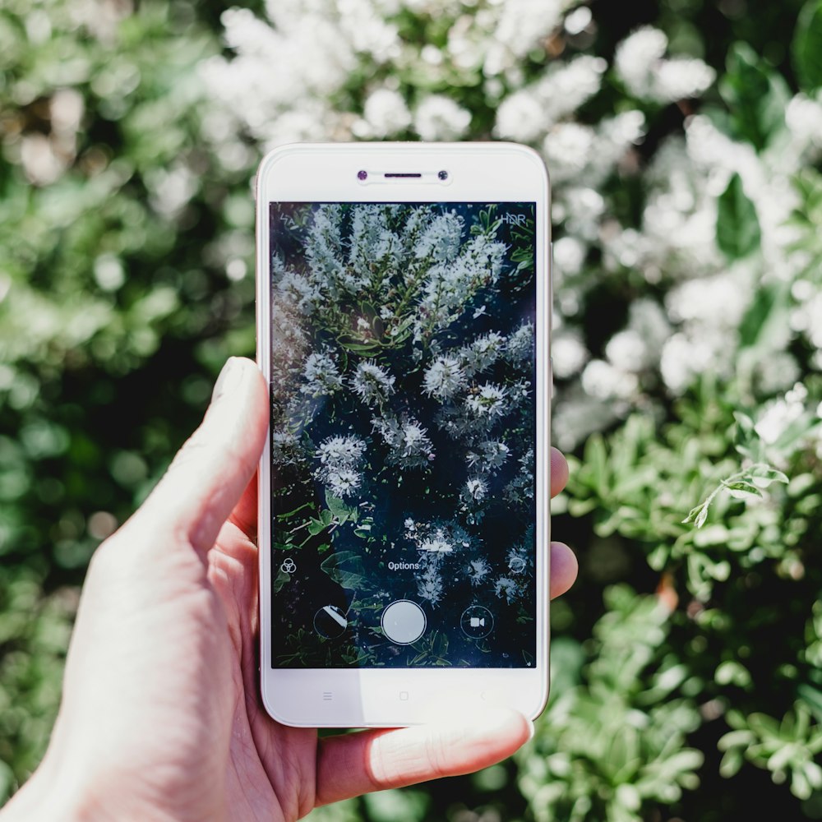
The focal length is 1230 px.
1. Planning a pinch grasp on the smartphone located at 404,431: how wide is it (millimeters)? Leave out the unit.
66
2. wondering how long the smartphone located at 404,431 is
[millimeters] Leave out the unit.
139
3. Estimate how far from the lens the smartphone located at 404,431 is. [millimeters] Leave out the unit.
297
